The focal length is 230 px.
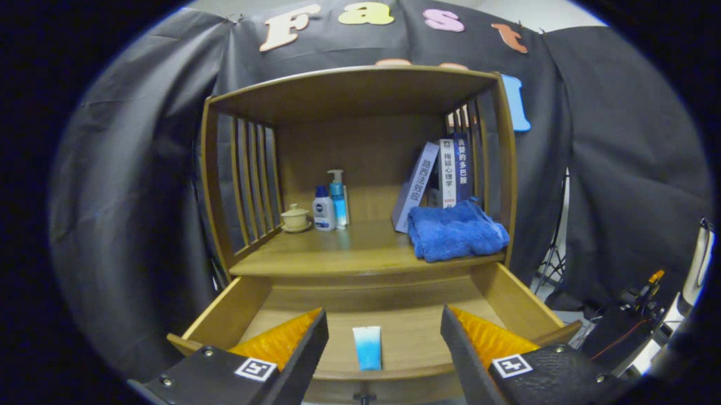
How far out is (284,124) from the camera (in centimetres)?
65.3

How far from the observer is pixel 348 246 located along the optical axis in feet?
1.573

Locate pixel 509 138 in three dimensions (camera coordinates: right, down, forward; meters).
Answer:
(0.253, -0.138, 0.323)

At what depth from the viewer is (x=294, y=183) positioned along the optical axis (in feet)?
2.316

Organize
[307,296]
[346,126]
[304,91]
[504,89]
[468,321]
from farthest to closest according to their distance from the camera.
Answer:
1. [346,126]
2. [307,296]
3. [304,91]
4. [504,89]
5. [468,321]

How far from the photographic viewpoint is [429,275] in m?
0.483

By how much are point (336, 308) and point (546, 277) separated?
4.243 feet

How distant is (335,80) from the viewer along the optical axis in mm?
374

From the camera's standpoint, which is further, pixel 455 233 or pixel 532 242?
pixel 532 242

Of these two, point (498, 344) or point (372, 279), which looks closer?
point (498, 344)

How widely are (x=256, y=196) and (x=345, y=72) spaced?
1.293ft

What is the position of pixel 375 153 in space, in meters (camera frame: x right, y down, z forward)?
(0.044, -0.172, 0.684)

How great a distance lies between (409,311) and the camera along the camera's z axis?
391 mm

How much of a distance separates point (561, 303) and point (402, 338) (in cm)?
119.6

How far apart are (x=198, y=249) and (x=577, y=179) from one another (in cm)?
165.9

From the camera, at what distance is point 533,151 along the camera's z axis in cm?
71.3

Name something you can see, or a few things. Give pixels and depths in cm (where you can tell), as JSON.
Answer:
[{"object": "folded blue towel", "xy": [455, 231], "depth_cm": 35.4}, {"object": "dark knob", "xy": [366, 404]}, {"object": "small blue-and-white tube", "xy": [368, 347]}, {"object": "wooden drawer", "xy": [228, 311], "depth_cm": 31.3}, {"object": "small cup", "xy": [295, 218], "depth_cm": 61.5}]

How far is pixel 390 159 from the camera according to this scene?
685 mm
